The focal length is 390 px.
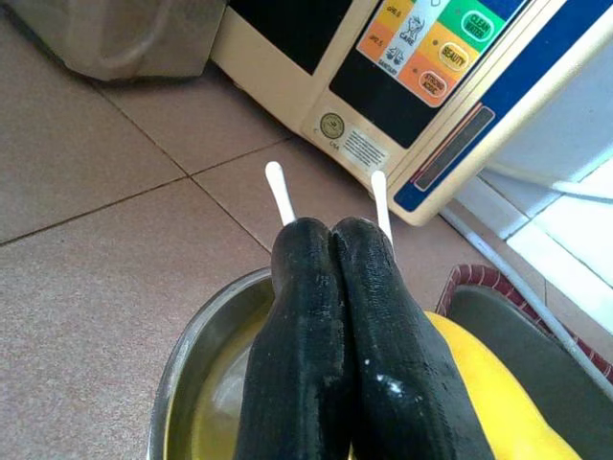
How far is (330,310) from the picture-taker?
6.6 cm

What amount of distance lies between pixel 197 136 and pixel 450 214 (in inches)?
9.91

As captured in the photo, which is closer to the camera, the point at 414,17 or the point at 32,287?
the point at 32,287

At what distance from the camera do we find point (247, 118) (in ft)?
1.029

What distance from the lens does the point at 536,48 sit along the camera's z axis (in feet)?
0.697

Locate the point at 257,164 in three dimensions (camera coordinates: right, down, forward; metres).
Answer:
(-0.038, -0.050, 0.282)

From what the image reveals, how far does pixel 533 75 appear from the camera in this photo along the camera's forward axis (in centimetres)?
21.9

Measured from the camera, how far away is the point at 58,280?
0.520 ft

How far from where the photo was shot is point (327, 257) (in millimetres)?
83

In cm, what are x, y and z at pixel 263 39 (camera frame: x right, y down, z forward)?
(-3.2, -14.0, 27.6)

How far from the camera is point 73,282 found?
161 millimetres

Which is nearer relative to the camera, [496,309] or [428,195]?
[428,195]

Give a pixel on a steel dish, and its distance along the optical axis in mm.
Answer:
(181, 364), 134 mm

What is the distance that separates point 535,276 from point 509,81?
0.867 ft

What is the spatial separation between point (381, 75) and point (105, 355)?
0.223m

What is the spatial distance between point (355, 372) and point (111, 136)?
224 mm

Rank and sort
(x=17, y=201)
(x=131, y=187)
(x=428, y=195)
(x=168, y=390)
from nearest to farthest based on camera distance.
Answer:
(x=168, y=390)
(x=17, y=201)
(x=131, y=187)
(x=428, y=195)

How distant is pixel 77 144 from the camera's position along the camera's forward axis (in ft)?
0.691
